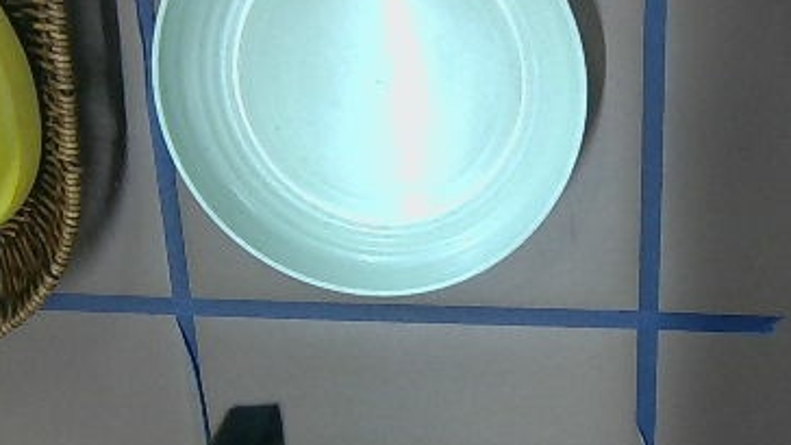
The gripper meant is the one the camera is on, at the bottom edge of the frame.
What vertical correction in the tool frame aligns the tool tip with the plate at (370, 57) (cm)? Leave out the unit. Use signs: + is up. 2.9
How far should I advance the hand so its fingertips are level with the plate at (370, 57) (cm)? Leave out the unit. 32.0
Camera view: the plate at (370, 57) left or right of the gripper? left
